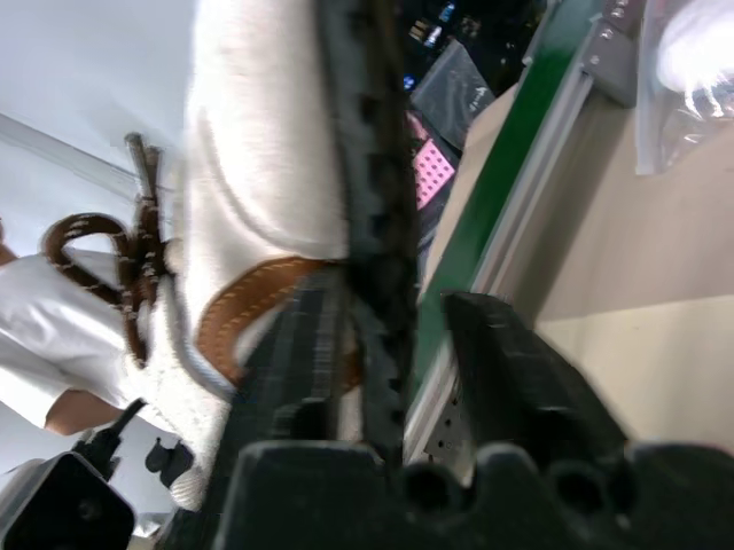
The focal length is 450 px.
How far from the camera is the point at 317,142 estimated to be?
0.092m

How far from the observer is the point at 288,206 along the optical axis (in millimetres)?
96

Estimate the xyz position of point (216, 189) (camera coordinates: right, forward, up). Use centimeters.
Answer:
(-3.2, 9.9, 1.8)

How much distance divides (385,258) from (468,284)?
269 millimetres

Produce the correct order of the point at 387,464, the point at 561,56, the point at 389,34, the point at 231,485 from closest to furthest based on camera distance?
the point at 231,485, the point at 389,34, the point at 387,464, the point at 561,56

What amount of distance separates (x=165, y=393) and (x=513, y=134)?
0.374m

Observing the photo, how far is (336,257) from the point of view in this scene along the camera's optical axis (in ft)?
0.329

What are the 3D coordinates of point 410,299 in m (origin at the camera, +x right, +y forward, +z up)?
(0.011, 0.105, -0.007)

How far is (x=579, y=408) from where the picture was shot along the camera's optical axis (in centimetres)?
7.1

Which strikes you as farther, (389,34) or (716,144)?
(716,144)

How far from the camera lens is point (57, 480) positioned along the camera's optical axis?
0.141 meters

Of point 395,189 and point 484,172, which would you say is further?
point 484,172

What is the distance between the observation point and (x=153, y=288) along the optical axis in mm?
119

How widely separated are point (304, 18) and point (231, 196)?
0.038m

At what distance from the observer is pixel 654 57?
332mm

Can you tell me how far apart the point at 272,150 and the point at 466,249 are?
31.3 cm

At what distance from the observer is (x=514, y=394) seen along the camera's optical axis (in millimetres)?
73

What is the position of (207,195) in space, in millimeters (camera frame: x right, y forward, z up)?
(-35, 101, 17)

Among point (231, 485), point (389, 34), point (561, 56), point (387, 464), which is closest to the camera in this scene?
point (231, 485)

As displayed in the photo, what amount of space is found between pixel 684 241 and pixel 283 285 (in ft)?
0.914

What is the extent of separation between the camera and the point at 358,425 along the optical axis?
0.383 ft

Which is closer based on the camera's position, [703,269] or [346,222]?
[346,222]

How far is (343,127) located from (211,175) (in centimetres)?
3.2
